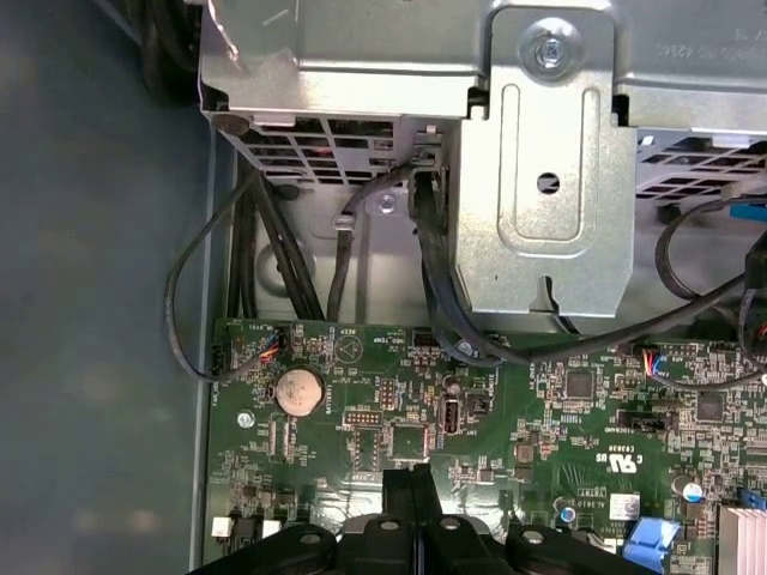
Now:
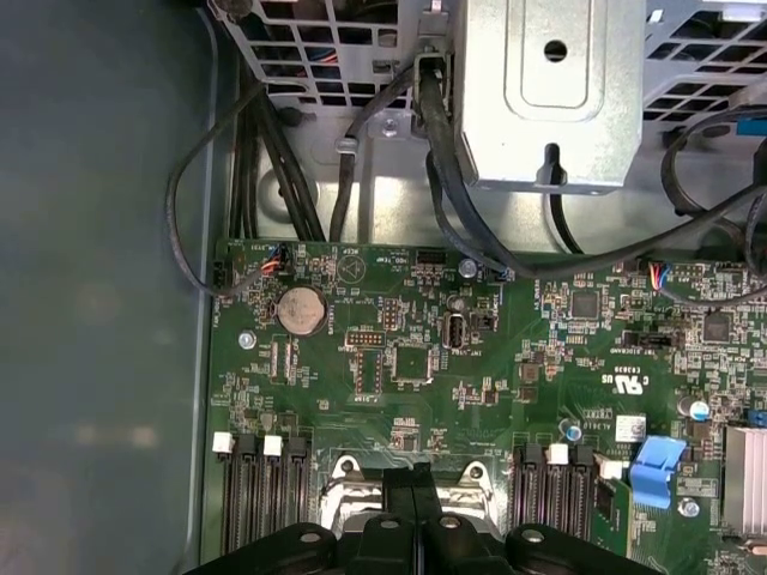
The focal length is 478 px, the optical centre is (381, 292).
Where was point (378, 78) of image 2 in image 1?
[374, 168]
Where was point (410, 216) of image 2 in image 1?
[407, 290]
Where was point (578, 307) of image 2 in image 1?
[573, 386]
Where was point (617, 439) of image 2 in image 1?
[611, 517]
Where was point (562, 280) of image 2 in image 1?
[557, 361]
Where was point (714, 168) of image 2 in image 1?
[709, 243]
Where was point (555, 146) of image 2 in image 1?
[548, 279]
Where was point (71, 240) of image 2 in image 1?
[71, 377]
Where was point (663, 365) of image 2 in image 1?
[657, 444]
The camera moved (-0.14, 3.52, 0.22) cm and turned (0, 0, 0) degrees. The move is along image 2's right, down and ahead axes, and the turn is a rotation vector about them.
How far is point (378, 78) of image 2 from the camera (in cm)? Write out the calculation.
Same point in image 1: (374, 168)
Lens distortion: small
Without the rotation = (374, 168) rotated by (0, 0, 0) degrees = (374, 168)
Disparity in y = 168 - 78 = 90 px
Pixels from centre = 168 - 292 = -124 px
Depth = (focal length · move down - pixels from centre · move ahead) / disparity = (478 · 3.52 - (-124) · 0.22) / 90 = (1682.56 - (-27.28)) / 90 = 1709.84 / 90 = 19.0 cm
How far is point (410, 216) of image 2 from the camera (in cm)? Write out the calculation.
Same point in image 1: (407, 290)
Lens distortion: small
Without the rotation = (407, 290) rotated by (0, 0, 0) degrees = (407, 290)
Disparity in y = 290 - 216 = 74 px
Pixels from centre = 290 - 292 = -2 px
Depth = (focal length · move down - pixels from centre · move ahead) / disparity = (478 · 3.52 - (-2) · 0.22) / 74 = (1682.56 - (-0.44)) / 74 = 1683 / 74 = 22.7 cm
